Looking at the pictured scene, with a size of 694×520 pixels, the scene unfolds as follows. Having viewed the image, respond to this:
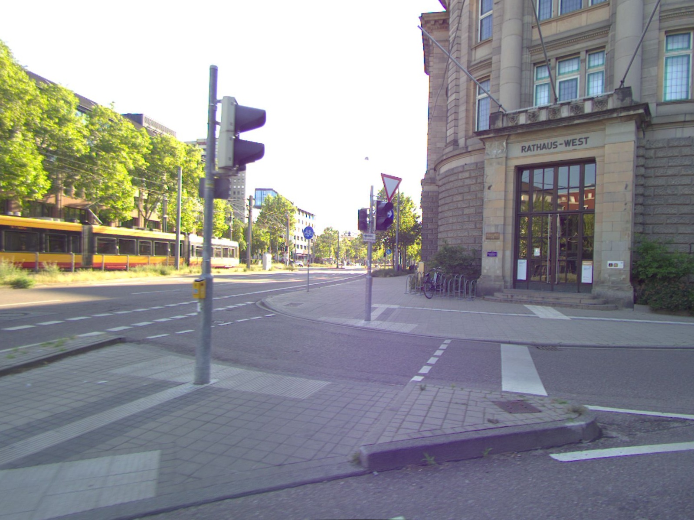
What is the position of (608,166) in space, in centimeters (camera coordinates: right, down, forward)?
(965, -331, 1536)

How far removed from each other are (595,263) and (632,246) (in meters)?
1.31

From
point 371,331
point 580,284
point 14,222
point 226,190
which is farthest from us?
point 14,222

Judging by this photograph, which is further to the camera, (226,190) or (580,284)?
(580,284)

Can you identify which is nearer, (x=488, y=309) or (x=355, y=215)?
(x=355, y=215)

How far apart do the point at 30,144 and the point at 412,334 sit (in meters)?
42.5

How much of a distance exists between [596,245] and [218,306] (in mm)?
13599

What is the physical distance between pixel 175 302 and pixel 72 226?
74.1ft

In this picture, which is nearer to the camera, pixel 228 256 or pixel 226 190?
pixel 226 190

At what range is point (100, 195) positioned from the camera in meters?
39.9

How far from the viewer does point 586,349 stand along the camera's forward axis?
7.84 meters

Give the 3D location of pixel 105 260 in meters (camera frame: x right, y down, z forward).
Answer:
(-18.20, 0.04, 33.05)

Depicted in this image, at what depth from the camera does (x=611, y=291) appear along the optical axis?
15111 millimetres

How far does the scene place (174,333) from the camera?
8.01 m

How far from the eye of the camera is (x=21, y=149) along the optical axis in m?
33.0

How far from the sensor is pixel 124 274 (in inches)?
863

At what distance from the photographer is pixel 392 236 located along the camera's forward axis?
202ft

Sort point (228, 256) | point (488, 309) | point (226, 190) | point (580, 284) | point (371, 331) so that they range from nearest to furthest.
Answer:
point (226, 190) → point (371, 331) → point (488, 309) → point (580, 284) → point (228, 256)

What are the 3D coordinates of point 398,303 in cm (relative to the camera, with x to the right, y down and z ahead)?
(177, 140, 1435)

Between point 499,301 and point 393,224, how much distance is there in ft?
159

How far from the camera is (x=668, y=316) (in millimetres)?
12846

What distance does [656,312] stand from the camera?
534 inches

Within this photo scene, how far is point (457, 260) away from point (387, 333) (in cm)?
1095
